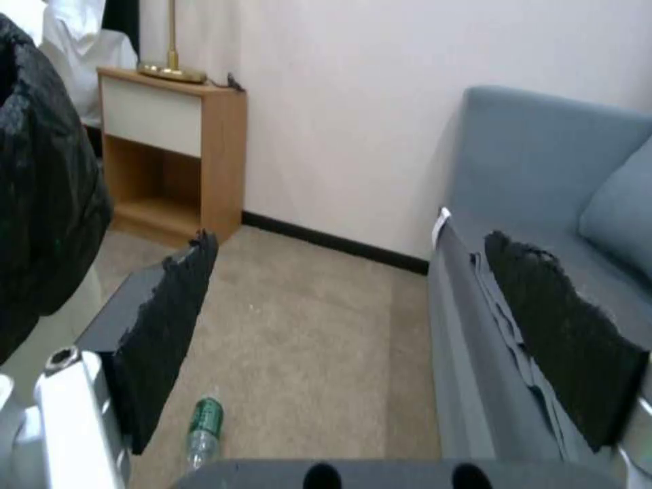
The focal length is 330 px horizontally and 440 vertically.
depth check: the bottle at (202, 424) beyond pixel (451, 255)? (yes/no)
no

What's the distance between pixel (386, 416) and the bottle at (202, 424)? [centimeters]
Estimated: 40.4 centimeters.

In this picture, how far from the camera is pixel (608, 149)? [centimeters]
The depth is 96.4 centimeters.

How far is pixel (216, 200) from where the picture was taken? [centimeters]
It's roughly 123.1 centimeters from the lens.

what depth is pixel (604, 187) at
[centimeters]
Around 93.1 centimeters.

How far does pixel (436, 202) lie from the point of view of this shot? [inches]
It's about 50.9 inches away.

